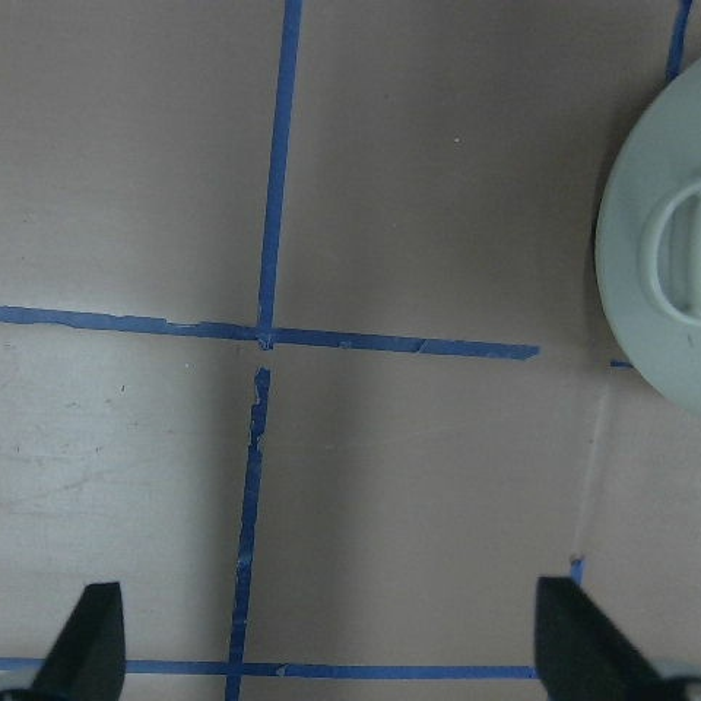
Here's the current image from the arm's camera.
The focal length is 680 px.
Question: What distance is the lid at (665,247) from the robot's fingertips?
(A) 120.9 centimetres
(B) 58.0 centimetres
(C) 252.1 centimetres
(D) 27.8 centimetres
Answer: D

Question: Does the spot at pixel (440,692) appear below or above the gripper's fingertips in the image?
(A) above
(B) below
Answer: B

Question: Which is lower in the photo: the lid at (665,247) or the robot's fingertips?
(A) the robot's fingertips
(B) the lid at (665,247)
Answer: A

